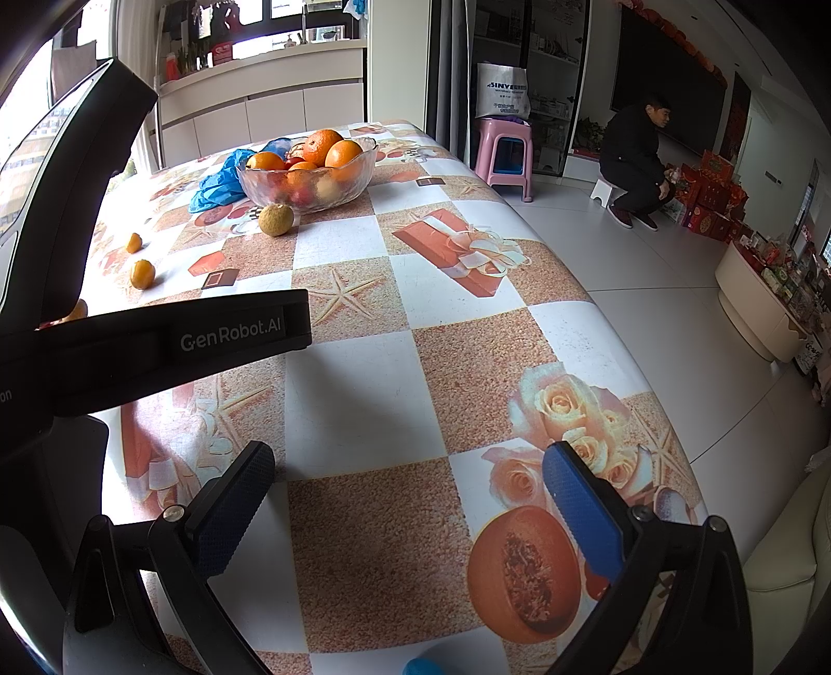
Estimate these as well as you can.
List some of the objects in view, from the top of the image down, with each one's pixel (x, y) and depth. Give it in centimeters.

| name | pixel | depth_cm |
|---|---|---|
| pink plastic stool | [492, 130] | 128.4 |
| orange fruit | [316, 148] | 23.5 |
| orange fruit | [342, 152] | 22.2 |
| orange fruit | [265, 160] | 22.6 |
| blue plastic bag | [223, 187] | 26.6 |
| white step stool | [603, 190] | 166.6 |
| glass fruit bowl | [305, 191] | 21.5 |
| small yellow fruit | [276, 220] | 21.1 |
| red gift box | [478, 260] | 19.8 |
| small yellow fruit | [143, 272] | 17.6 |
| brown round fruit | [524, 582] | 8.6 |

